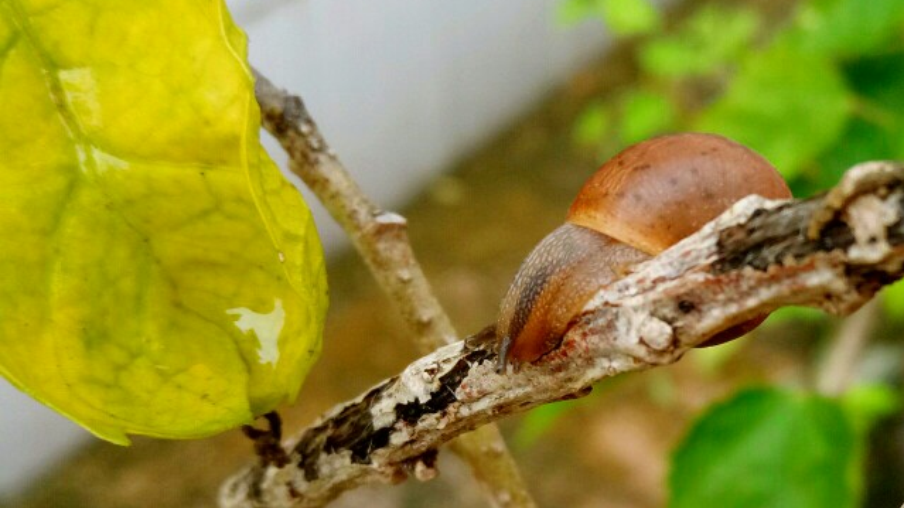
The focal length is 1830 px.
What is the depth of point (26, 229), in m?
0.123
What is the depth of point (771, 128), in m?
0.307
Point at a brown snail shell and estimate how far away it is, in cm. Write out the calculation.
Pixel: (627, 229)
Endpoints: (498, 328), (747, 147)
Apparent size = sqrt((747 - 498)^2 + (328 - 147)^2) = 308 px
True size: about 2.1 cm
Distance from the camera = focal length * true size / apparent size = 1830 * 2.1 / 308 = 12.5 cm
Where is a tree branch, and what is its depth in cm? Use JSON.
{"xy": [494, 483], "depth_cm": 15.8}
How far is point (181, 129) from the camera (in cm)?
12.1
